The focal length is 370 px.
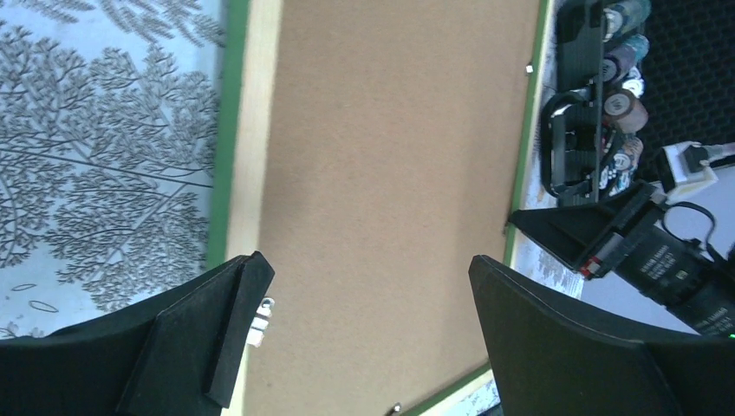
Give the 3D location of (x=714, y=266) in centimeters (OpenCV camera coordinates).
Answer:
(29.3, 4.6, 31.3)

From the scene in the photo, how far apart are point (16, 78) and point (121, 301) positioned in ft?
0.29

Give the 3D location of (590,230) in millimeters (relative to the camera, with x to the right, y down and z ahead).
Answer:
(213, 17, 356)

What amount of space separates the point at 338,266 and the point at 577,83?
404mm

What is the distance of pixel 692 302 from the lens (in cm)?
31.1

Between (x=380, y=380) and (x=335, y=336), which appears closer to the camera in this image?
(x=335, y=336)

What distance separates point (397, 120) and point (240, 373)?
180 mm

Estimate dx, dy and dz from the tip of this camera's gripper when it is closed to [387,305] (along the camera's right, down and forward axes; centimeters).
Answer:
(1.6, 5.0, 12.4)

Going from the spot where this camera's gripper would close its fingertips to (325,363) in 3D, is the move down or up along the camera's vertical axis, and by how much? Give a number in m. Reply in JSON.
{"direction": "down", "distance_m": 0.077}

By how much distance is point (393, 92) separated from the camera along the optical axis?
0.25m

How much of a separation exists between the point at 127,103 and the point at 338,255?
0.441 feet

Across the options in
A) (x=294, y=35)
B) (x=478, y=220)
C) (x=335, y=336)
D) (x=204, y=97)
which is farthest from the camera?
(x=478, y=220)

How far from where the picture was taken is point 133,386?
7.0 centimetres

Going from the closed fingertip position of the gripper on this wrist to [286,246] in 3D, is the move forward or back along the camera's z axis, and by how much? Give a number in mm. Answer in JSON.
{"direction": "forward", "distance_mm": 54}

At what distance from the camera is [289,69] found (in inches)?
7.46

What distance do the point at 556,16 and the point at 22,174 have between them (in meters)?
0.52

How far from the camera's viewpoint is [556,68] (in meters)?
0.47

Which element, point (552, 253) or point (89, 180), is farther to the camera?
point (552, 253)

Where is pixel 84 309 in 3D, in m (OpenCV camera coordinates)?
(-0.111, 0.038, 0.143)

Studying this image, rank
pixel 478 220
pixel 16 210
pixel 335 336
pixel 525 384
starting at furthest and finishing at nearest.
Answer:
pixel 478 220, pixel 335 336, pixel 16 210, pixel 525 384

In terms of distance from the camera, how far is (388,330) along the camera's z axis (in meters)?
0.28

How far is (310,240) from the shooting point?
215 millimetres

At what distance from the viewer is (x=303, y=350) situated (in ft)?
0.73

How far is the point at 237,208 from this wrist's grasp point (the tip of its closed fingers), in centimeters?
6.8

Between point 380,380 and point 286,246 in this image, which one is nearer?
point 286,246

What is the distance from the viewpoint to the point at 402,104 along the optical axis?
0.832ft

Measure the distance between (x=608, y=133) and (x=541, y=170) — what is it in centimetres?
11.7
